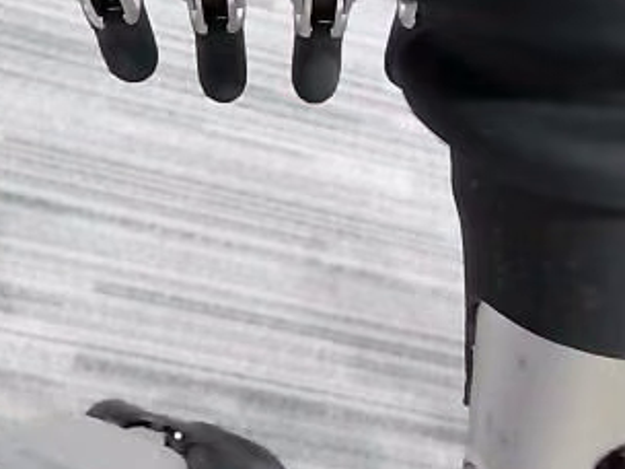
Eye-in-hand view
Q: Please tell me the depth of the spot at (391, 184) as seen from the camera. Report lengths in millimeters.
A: It's about 632 millimeters away.
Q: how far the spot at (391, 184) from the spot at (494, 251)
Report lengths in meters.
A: Just about 0.557 meters.
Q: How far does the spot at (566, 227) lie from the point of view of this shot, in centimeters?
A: The spot at (566, 227) sits about 7.1 centimeters away.
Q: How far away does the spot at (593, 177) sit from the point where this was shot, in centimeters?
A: 6.4 centimeters, roughly.
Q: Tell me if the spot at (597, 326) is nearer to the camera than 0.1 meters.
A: Yes
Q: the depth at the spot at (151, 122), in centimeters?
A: About 60.2 centimeters from the camera.
